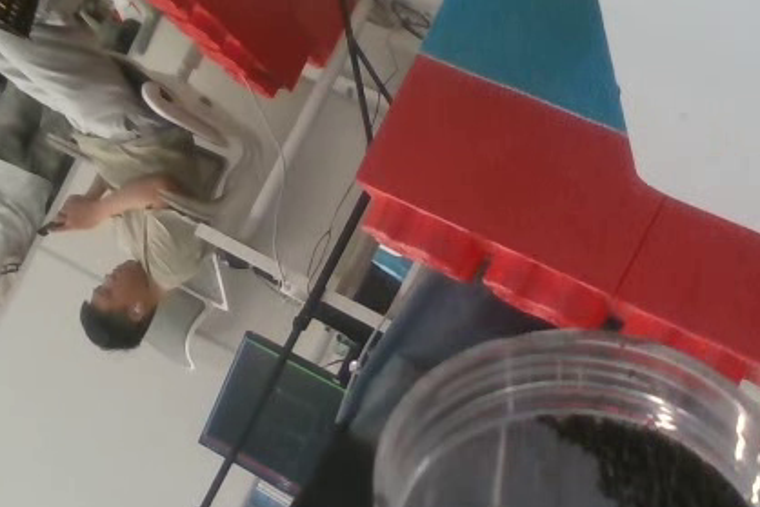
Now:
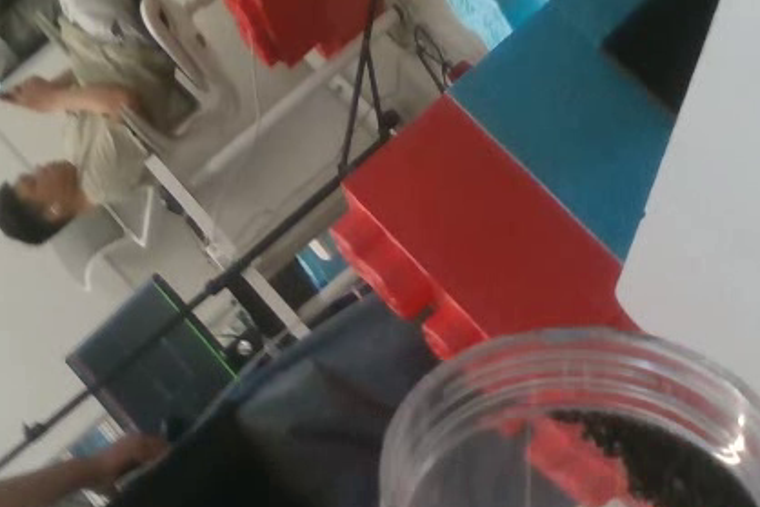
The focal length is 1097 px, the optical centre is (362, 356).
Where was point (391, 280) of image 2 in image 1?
[436, 250]
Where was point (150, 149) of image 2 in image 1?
[197, 220]
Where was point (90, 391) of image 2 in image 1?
[230, 461]
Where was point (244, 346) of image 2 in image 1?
[354, 365]
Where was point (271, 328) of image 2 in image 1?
[369, 338]
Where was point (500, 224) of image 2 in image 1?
[517, 154]
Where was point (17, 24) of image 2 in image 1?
[44, 156]
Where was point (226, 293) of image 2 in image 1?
[316, 323]
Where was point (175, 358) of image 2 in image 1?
[294, 401]
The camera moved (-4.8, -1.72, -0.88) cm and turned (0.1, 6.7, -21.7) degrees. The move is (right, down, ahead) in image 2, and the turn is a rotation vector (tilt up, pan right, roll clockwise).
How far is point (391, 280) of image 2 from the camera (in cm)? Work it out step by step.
In image 1: (436, 250)
Lens distortion: small
Corrected for the turn = (436, 250) rotated by (-0.1, -6.7, 21.7) degrees = (344, 263)
Shift in x = 344 - 391 = -47 px
Pixels from centre = 344 - 362 = -18 px
Depth = (focal length * move right - pixels from centre * move ahead) / shift = (1097 * (-4.8) - (-18) * (-0.88)) / (-47) = (-5265.6 - 15.84) / (-47) = -5281.44 / (-47) = 112.4 cm
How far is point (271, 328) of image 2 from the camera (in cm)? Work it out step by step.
In image 1: (369, 338)
Lens distortion: small
Corrected for the turn = (369, 338) rotated by (-0.1, -6.7, 21.7) degrees = (249, 320)
Shift in x = 249 - 271 = -22 px
Pixels from centre = 249 - 362 = -113 px
Depth = (focal length * move right - pixels from centre * move ahead) / shift = (1097 * (-4.8) - (-113) * (-0.88)) / (-22) = (-5265.6 - 99.44) / (-22) = -5365.04 / (-22) = 243.9 cm
